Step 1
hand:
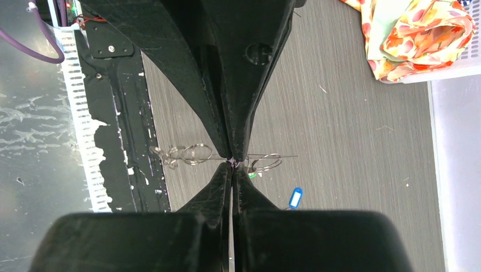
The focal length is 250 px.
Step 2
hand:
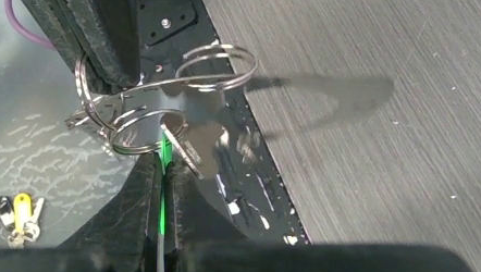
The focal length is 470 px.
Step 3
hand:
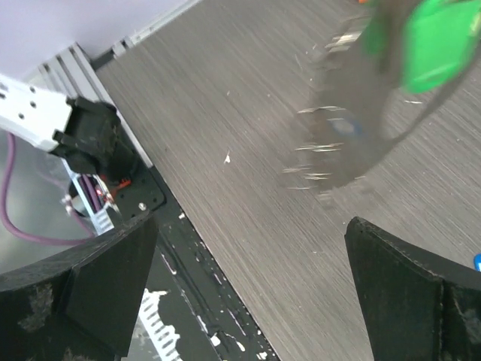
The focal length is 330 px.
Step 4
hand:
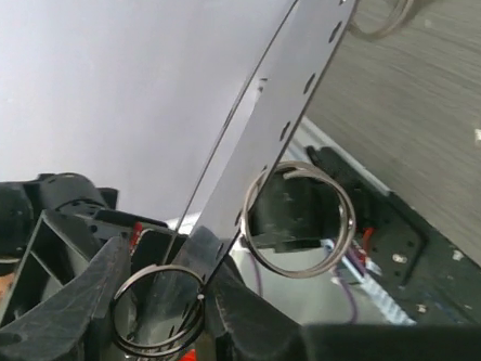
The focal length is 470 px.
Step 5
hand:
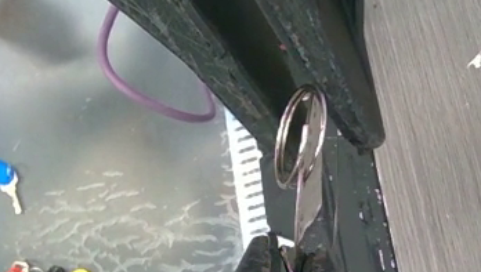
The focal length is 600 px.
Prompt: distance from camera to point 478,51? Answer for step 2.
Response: 44.0 centimeters

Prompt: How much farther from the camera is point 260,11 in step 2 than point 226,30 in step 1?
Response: 43.7 centimeters

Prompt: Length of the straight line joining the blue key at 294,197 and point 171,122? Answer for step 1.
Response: 30.9 centimeters

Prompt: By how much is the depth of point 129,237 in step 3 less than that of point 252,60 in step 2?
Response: 37.7 centimeters

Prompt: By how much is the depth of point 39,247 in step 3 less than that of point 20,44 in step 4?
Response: 9.9 centimeters

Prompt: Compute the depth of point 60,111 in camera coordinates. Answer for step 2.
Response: 55.9 centimeters

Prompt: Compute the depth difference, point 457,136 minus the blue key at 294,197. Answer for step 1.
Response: 9.3 centimeters

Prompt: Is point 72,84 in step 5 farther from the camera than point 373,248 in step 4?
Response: Yes

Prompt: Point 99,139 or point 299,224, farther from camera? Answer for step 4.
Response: Point 99,139

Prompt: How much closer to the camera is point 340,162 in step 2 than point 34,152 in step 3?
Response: 13.2 centimeters

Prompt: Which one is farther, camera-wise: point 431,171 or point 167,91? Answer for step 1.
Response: Point 431,171

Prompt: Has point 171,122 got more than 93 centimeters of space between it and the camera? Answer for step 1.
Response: No

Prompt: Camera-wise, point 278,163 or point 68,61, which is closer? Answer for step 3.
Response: Point 278,163

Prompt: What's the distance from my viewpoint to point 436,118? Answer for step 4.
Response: 47.1 centimeters

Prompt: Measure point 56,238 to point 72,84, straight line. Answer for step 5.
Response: 16.5 centimeters

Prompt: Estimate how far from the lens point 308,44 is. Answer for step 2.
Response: 48.4 centimeters

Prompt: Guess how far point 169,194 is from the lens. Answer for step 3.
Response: 50.5 centimeters

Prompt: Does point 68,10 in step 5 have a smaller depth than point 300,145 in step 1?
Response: No

